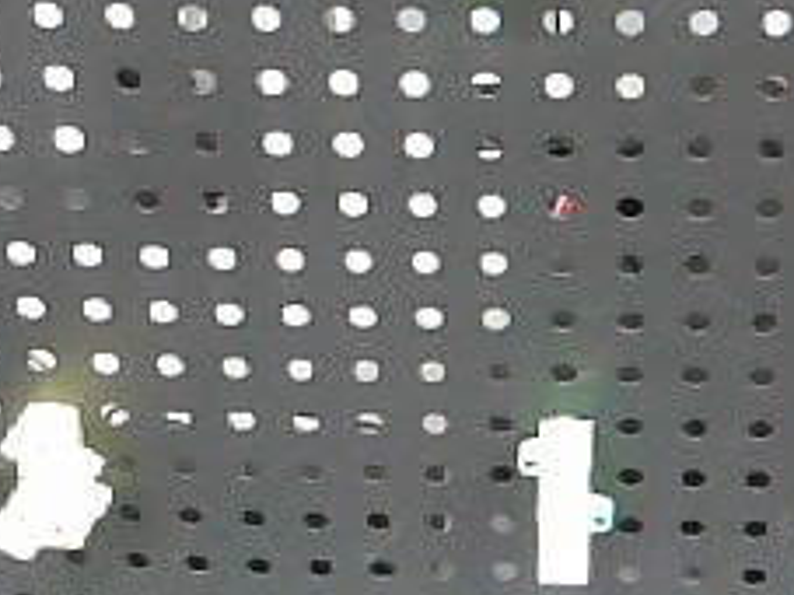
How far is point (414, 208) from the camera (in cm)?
39.3
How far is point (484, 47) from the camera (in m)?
0.375
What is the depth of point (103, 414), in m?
0.426
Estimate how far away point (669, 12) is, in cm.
36.9
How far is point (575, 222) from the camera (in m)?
0.394
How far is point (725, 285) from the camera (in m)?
0.400
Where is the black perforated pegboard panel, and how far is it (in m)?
(397, 43), 0.375 m
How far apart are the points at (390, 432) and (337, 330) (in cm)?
3.1
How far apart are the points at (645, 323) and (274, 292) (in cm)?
8.8
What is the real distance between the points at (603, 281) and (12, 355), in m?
0.147
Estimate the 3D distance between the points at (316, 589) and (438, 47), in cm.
16.3
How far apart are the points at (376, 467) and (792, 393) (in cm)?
10.5
